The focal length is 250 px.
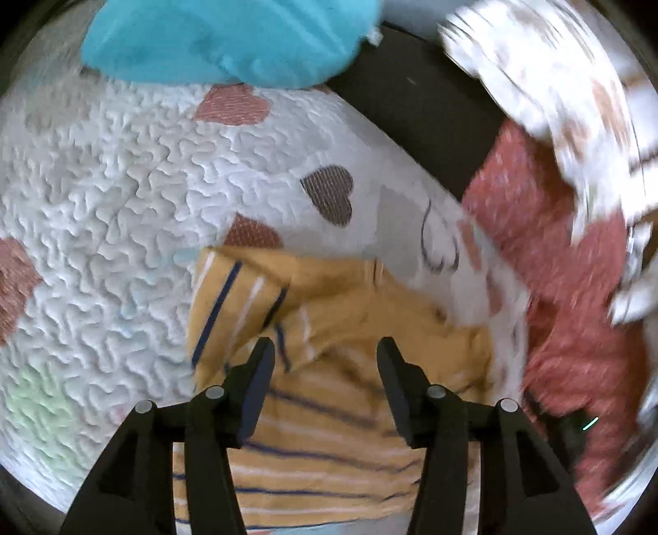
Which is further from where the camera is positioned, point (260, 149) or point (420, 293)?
point (420, 293)

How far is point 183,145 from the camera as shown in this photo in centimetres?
19.4

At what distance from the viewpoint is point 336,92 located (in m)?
0.353

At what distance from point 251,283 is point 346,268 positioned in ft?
0.298

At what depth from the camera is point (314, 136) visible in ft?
0.926

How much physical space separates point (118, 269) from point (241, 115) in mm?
208

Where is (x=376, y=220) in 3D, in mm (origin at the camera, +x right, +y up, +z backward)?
(62, 70, -304)

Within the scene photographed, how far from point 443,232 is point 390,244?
14.4 centimetres

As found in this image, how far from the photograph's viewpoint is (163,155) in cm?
18.1

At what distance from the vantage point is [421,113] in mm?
351

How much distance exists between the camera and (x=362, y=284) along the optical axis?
23.8cm

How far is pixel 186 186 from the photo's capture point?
192 millimetres

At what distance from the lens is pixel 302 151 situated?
0.268 m

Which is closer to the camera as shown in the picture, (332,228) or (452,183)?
(332,228)

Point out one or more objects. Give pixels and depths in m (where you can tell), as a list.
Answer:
- turquoise cloth (230,41)
- white quilt (103,198)
- blurred white patterned fabric (534,82)
- yellow striped garment (329,412): 0.192 m
- pink speckled cloth (555,255)

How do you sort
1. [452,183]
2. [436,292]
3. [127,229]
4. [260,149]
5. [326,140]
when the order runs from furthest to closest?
1. [452,183]
2. [436,292]
3. [326,140]
4. [260,149]
5. [127,229]

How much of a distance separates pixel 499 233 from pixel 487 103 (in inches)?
12.55

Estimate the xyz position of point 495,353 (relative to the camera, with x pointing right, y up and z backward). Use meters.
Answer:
(0.342, -0.155, -0.414)
